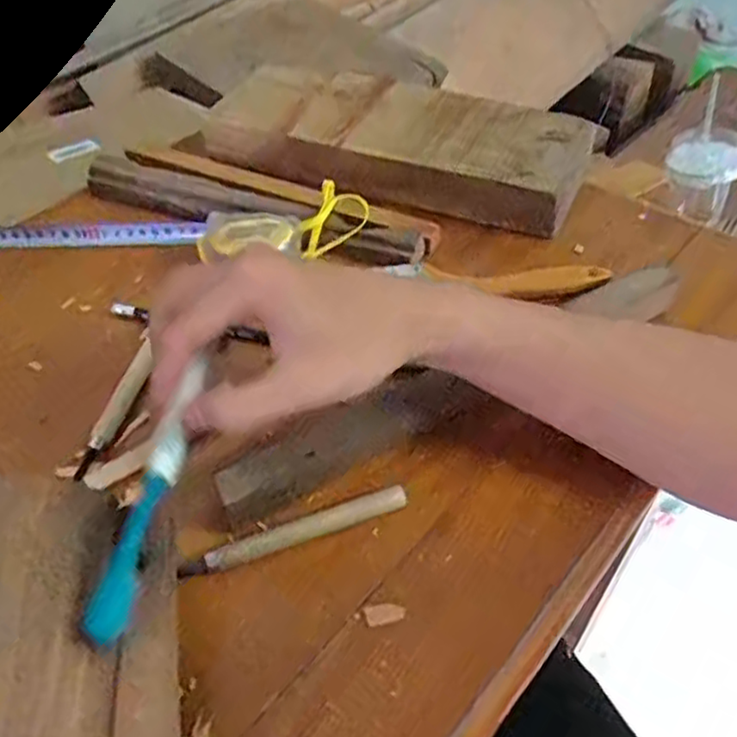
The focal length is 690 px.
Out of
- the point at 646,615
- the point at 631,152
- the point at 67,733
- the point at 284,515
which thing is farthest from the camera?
the point at 631,152

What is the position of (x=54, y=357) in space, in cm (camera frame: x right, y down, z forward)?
(-20.5, -0.7, 44.8)

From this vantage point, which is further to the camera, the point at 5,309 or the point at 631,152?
the point at 631,152

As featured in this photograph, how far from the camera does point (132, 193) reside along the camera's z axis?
1.790 ft

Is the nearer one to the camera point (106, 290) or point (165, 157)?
point (106, 290)

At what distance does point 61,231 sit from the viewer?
51.3 cm

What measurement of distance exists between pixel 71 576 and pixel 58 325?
0.794 ft

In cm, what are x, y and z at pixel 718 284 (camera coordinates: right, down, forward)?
(25.7, -6.2, 50.4)

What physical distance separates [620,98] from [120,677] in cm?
129.1

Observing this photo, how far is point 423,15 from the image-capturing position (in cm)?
135.1

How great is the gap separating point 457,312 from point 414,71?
0.728 m

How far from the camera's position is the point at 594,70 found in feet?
3.989

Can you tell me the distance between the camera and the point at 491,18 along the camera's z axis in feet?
4.016

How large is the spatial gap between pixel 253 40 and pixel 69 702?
0.916m

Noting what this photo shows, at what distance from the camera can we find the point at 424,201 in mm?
526

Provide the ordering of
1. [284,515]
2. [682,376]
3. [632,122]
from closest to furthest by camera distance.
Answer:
[682,376] < [284,515] < [632,122]

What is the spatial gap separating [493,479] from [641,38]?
1.053 metres

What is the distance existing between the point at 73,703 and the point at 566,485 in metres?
0.256

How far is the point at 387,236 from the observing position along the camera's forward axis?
0.489 m

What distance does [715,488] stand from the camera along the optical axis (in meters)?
0.344

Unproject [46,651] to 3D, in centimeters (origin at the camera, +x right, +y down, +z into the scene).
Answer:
(-11.6, 10.1, 24.6)

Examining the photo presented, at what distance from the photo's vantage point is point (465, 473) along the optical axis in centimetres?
38.2
